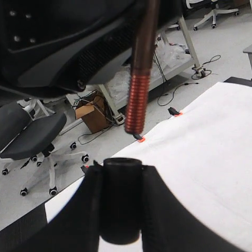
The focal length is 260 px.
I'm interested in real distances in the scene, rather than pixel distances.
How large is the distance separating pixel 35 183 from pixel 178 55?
6.008 ft

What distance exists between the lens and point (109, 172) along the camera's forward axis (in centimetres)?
10.8

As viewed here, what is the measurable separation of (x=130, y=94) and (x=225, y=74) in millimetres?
2462

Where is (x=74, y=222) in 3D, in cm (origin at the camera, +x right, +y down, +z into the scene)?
(-1.5, 2.9, 7.8)

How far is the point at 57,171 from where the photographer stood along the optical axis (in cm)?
233.4

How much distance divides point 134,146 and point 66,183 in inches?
60.86

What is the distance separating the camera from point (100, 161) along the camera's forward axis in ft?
7.071

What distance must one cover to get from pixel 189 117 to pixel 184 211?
62.8 centimetres

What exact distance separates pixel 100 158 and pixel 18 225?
5.063 feet

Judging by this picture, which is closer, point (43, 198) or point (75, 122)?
point (43, 198)

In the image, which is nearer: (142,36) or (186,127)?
(142,36)

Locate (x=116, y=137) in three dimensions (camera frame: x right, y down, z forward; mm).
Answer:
(-89, 108, 2342)

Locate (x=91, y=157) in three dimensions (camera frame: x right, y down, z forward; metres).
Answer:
(-0.304, 0.280, 2.269)

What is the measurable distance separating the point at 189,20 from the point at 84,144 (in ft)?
10.077

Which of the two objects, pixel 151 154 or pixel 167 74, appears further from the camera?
pixel 167 74

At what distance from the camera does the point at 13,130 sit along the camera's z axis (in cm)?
226.5

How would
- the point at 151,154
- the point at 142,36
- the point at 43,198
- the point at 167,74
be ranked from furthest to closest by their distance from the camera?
the point at 167,74 > the point at 43,198 > the point at 151,154 > the point at 142,36

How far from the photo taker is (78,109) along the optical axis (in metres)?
2.580

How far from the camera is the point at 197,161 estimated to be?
548 mm

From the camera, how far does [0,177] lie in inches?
110.56

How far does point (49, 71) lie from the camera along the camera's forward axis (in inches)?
4.41

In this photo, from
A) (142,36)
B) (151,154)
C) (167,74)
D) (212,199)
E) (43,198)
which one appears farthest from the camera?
(167,74)

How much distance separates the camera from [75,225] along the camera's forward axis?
0.077 metres
